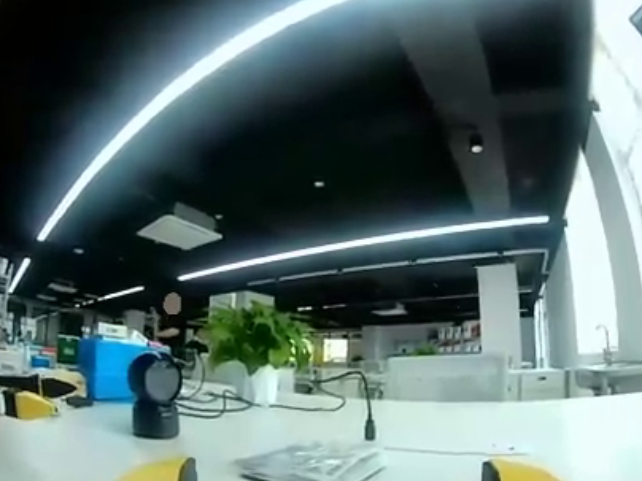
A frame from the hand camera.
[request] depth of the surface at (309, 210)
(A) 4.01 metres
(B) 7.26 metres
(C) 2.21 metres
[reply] A
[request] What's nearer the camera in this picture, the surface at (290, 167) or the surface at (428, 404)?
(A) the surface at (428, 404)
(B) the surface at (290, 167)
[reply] A
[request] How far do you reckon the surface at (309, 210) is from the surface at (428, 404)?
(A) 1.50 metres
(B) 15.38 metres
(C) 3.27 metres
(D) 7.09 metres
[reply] C
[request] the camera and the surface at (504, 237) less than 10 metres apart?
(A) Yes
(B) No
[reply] A
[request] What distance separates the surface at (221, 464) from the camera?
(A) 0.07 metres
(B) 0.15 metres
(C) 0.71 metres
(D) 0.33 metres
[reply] D
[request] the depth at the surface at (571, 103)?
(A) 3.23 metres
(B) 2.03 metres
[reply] B
